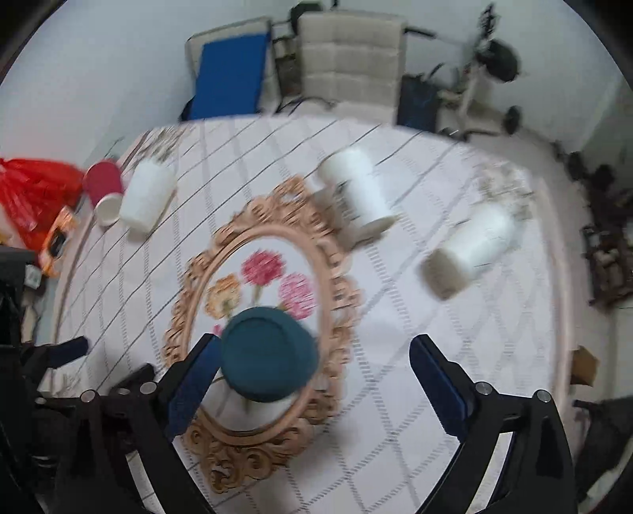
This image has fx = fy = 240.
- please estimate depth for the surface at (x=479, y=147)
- 125.4 cm.
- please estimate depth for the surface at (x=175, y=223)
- 27.8 cm.
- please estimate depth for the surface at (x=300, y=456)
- 17.0 cm.
